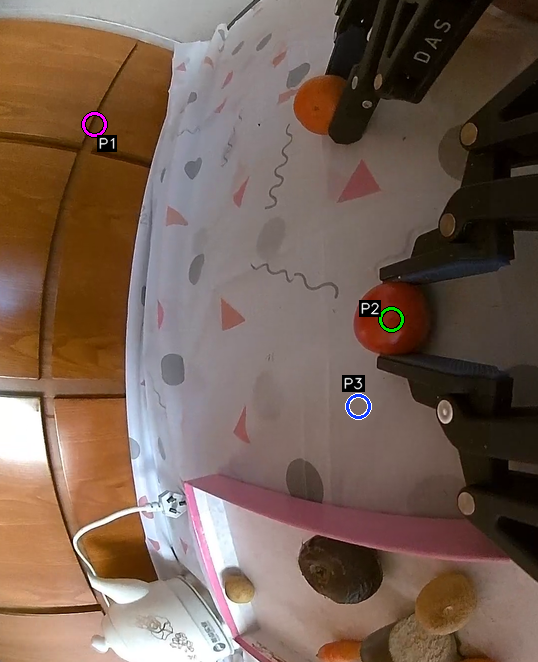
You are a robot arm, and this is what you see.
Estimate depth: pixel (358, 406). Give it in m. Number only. 0.132
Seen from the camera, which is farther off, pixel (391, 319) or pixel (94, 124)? pixel (94, 124)
